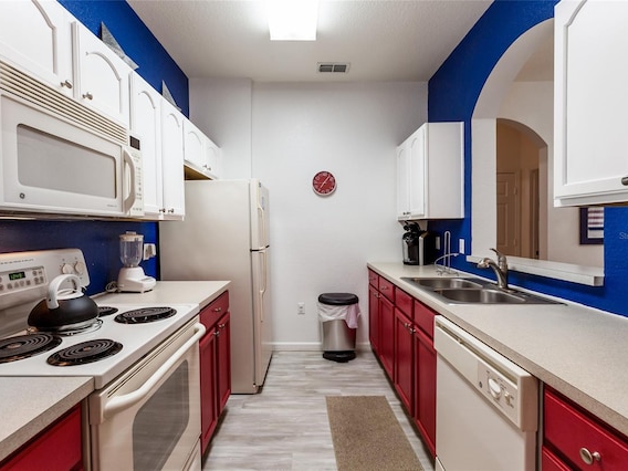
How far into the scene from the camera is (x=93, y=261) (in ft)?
5.76

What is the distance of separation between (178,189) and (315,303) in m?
1.85

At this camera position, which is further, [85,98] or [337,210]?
[337,210]

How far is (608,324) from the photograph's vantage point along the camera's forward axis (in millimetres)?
1211

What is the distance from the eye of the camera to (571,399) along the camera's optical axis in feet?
2.65

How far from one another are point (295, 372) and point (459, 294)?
1.56 m

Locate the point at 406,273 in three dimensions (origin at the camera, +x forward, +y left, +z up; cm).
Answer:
(258, -72, -30)

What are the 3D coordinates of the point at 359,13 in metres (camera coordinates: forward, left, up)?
(2.28, -0.31, 1.53)

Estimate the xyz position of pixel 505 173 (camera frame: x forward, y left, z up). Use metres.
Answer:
(4.53, -2.60, 0.85)

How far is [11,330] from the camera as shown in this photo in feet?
3.84

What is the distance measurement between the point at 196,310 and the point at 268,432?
3.37 feet

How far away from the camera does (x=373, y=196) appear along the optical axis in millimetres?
3425

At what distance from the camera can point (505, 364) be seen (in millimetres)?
990

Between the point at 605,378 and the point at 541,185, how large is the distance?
3.48 m

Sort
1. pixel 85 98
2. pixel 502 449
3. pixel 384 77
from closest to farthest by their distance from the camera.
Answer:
pixel 502 449
pixel 85 98
pixel 384 77

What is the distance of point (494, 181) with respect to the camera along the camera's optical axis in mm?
2531

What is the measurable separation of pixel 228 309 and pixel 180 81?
2.21 metres

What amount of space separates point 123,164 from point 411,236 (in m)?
2.47

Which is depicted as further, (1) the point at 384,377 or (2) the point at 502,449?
(1) the point at 384,377

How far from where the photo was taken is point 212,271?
96.9 inches

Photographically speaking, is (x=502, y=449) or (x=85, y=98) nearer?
(x=502, y=449)

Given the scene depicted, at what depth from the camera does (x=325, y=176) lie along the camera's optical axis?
339 cm

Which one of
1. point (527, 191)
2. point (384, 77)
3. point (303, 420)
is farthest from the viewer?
point (527, 191)
